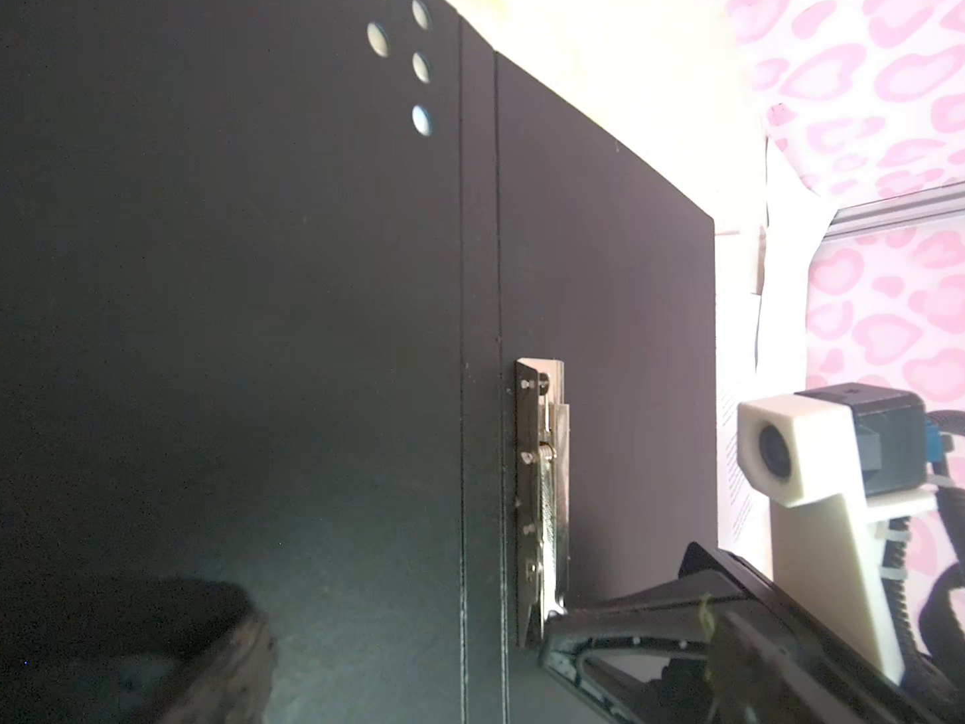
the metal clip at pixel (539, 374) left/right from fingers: right: 2 centimeters
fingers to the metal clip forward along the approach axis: 9 centimeters
